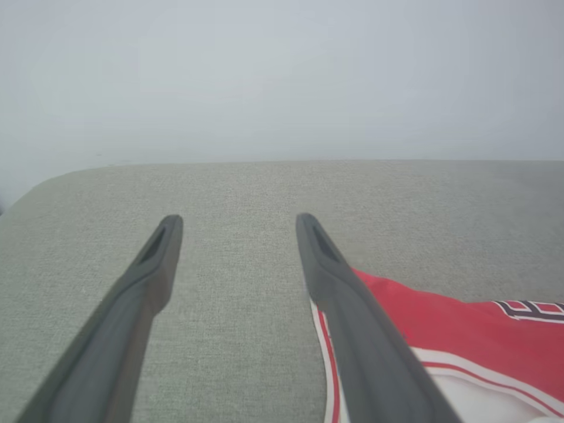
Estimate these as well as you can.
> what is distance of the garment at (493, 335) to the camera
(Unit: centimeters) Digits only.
24.1
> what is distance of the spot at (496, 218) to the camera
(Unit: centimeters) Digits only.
35.7
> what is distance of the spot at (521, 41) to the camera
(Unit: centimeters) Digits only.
56.2
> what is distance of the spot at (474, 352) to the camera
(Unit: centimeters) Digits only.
22.4
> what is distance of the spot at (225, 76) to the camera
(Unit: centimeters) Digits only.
55.0
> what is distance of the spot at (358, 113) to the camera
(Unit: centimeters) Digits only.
62.4
